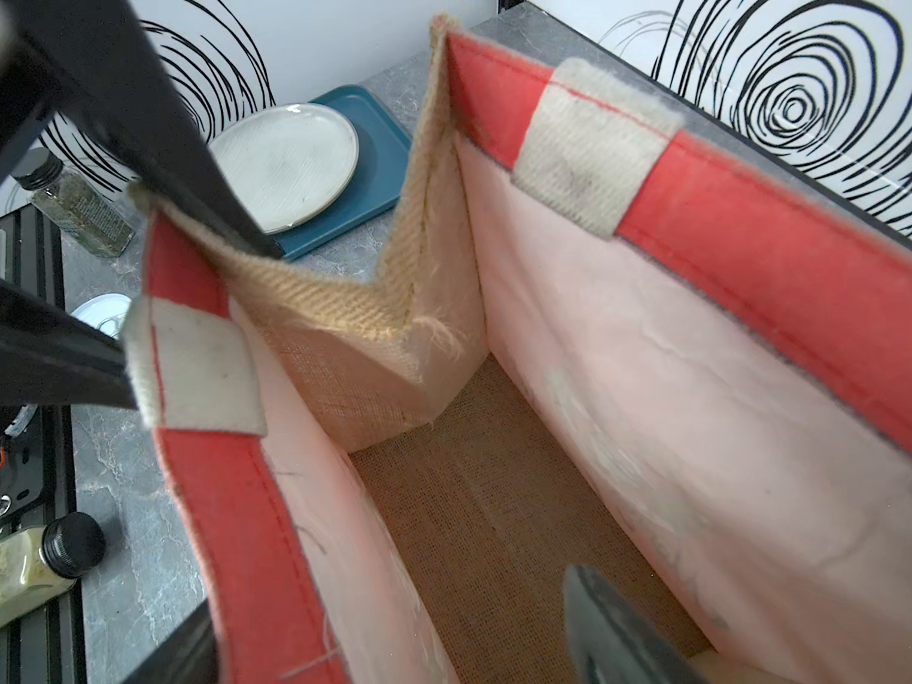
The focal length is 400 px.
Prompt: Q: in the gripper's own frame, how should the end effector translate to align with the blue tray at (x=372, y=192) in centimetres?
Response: left: 5.2 / up: 4.1

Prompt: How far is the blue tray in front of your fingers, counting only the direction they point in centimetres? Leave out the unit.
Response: 41.3

